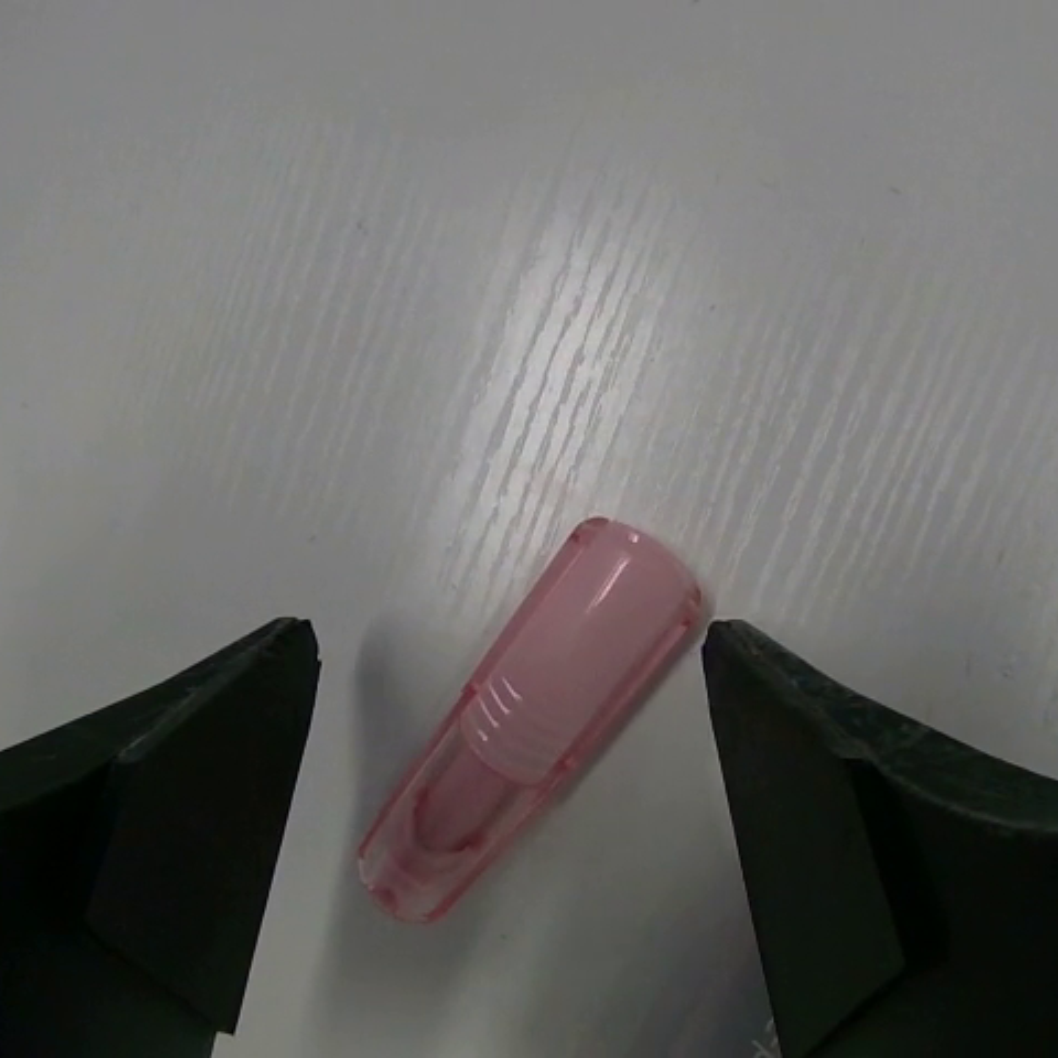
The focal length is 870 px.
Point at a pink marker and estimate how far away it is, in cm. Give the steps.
Location: (611, 611)
Edge pixels: (388, 908), (661, 545)
Apparent span = √((661 - 388)² + (908 - 545)²) = 454 px
True span ≈ 8.5 cm
Depth = focal length · true span / apparent span = 870 · 8.5 / 454 = 16.3 cm
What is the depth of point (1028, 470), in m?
0.14
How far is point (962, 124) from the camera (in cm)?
14.7
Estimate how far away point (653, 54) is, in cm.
15.7
